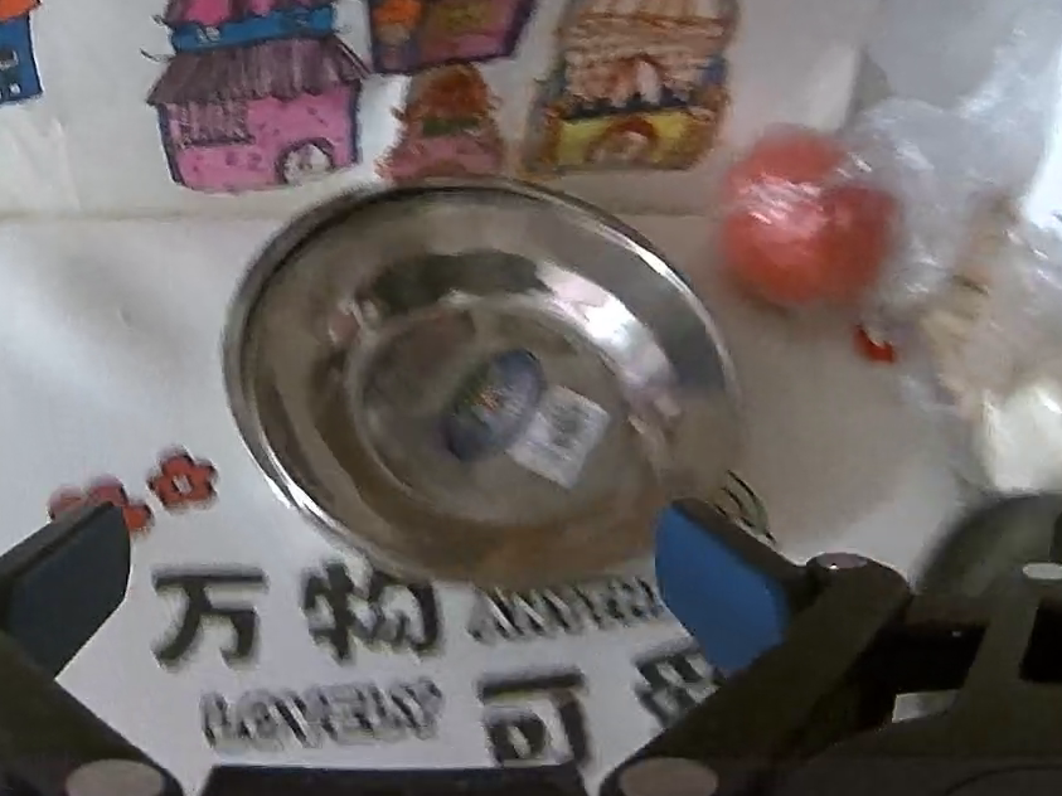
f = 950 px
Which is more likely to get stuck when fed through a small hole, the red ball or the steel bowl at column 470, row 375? the steel bowl
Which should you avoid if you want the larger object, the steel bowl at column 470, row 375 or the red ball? the red ball
